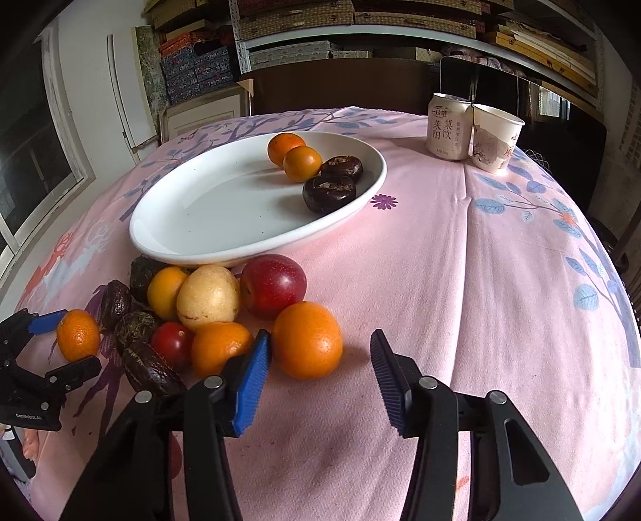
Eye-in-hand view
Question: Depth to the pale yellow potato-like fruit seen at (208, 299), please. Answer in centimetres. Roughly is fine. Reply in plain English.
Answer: The camera sees the pale yellow potato-like fruit seen at (208, 299) at a depth of 12 cm.

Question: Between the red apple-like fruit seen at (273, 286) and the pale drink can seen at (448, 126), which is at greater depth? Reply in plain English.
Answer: Between the red apple-like fruit seen at (273, 286) and the pale drink can seen at (448, 126), the object deeper in the scene is the pale drink can.

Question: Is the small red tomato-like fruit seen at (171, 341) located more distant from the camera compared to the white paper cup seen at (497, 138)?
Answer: No.

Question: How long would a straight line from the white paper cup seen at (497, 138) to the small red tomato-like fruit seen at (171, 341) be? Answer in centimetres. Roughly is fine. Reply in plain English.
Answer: The actual distance between the white paper cup seen at (497, 138) and the small red tomato-like fruit seen at (171, 341) is close to 37 cm.

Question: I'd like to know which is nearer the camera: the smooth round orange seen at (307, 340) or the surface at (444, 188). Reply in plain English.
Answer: Of the two, the smooth round orange seen at (307, 340) and the surface at (444, 188), the one nearest the camera is the smooth round orange seen at (307, 340).

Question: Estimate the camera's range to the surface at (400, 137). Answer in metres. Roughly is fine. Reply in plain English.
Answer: The distance between the lens and the surface at (400, 137) is 0.34 m.

